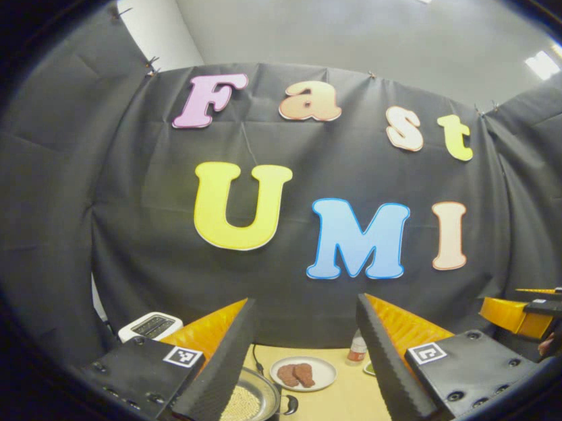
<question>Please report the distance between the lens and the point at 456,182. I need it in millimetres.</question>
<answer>690 millimetres.</answer>
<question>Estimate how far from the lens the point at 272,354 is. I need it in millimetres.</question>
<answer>627 millimetres.</answer>
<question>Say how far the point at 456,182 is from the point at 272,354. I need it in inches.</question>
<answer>42.4 inches.</answer>
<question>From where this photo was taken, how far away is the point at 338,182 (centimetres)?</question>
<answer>72.6 centimetres.</answer>
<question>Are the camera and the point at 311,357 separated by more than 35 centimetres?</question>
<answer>Yes.</answer>
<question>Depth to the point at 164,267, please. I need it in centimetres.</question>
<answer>71.3 centimetres.</answer>
